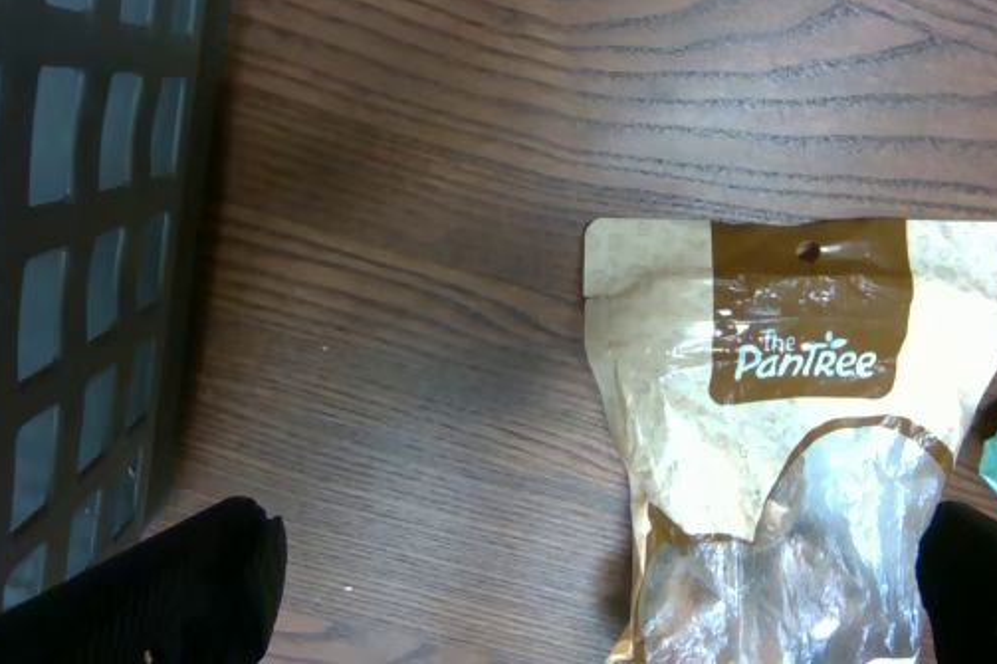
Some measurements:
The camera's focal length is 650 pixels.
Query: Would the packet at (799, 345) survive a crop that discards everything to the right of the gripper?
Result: no
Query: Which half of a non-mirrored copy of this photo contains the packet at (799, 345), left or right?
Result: right
